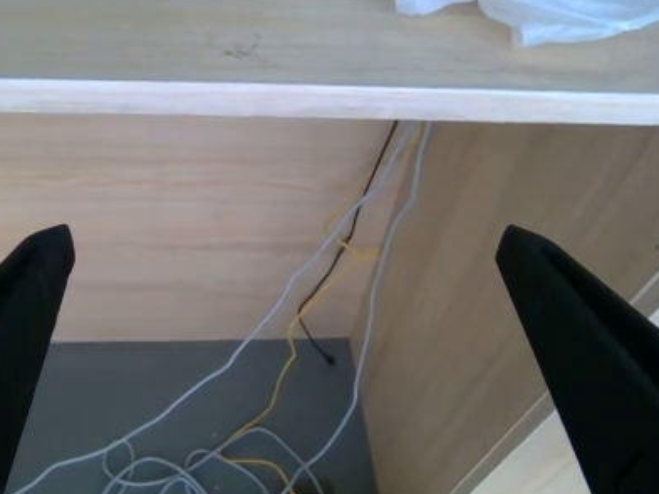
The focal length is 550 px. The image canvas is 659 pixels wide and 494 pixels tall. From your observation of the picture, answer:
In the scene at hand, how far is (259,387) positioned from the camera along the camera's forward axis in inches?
47.18

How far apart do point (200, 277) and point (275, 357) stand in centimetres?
27.8

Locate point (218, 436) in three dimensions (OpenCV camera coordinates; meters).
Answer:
(-0.228, 0.390, 1.115)

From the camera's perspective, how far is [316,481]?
109.2 cm

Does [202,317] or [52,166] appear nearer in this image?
[52,166]

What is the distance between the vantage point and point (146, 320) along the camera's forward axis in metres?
1.173

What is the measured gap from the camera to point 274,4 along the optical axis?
0.331 meters

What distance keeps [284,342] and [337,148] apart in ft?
1.758

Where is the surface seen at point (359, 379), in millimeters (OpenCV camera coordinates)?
(61, 288, 1223)

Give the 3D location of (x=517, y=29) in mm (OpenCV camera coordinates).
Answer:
(97, -115, 313)

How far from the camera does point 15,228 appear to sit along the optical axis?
0.930 m

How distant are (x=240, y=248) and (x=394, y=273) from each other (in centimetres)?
29.1

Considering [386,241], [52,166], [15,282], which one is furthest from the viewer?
[386,241]

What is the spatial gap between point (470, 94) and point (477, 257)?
1.603 ft

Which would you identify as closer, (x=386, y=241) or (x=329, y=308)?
(x=386, y=241)

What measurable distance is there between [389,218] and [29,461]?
2.753ft

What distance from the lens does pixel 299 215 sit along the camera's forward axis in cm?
101.7

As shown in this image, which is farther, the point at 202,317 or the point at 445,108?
the point at 202,317

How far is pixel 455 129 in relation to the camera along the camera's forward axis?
801mm

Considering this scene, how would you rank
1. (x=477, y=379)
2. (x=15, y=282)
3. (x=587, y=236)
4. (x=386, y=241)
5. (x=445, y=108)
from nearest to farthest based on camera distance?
(x=15, y=282) → (x=445, y=108) → (x=587, y=236) → (x=477, y=379) → (x=386, y=241)

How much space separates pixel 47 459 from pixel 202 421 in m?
0.313

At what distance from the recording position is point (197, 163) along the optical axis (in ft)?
2.953

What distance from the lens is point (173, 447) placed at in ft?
3.551
